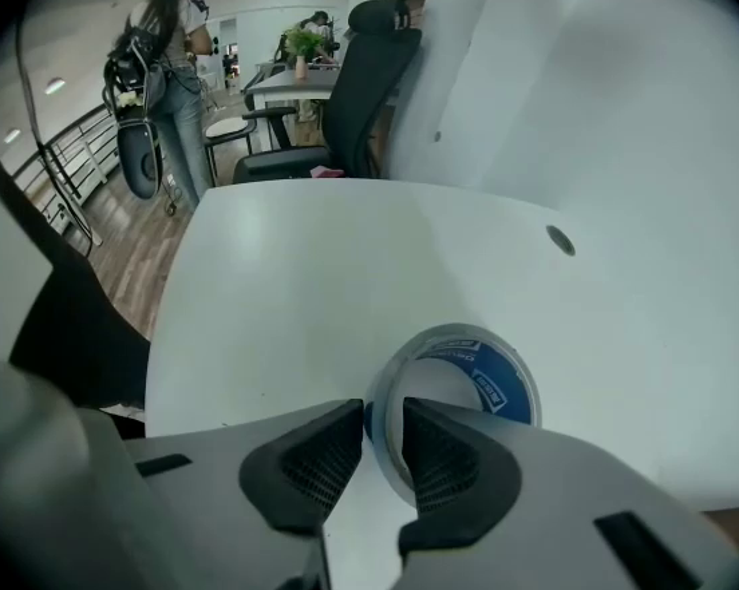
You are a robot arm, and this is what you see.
Input: how far is it the bare white desk located at column 296, row 269 to the spot at pixel column 323, row 282
Answer in a sentence.
Output: A string stretched from the bare white desk located at column 296, row 269 to the spot at pixel column 323, row 282 would measure 2.7 centimetres.
Input: how far is it the spot at pixel column 226, row 262 to the spot at pixel column 394, row 272
Answer in a sentence.
Output: A string stretched from the spot at pixel column 226, row 262 to the spot at pixel column 394, row 272 would measure 15.4 centimetres.
Input: how far is it the spot at pixel column 241, row 257 to the spot at pixel column 224, row 269
Answer in a sentence.
Output: A string stretched from the spot at pixel column 241, row 257 to the spot at pixel column 224, row 269 would measure 1.9 centimetres.
Input: how far is it the spot at pixel column 330, row 252 to the spot at pixel column 272, row 216
Answer in a sentence.
Output: A string stretched from the spot at pixel column 330, row 252 to the spot at pixel column 272, row 216 would measure 8.0 centimetres.
Input: Depth of the bare white desk located at column 296, row 269 from the viewer? Answer in a sentence.
Output: The bare white desk located at column 296, row 269 sits 17.1 centimetres from the camera.
Input: What's the z-distance of the spot at pixel column 272, row 216 from the camera? Answer in a sentence.
Output: From where the picture was taken, the spot at pixel column 272, row 216 is about 19.7 centimetres away.
Input: How far does the camera sit from the spot at pixel column 330, row 252? Answer in a sentence.
Output: The camera sees the spot at pixel column 330, row 252 at a depth of 18.3 centimetres.
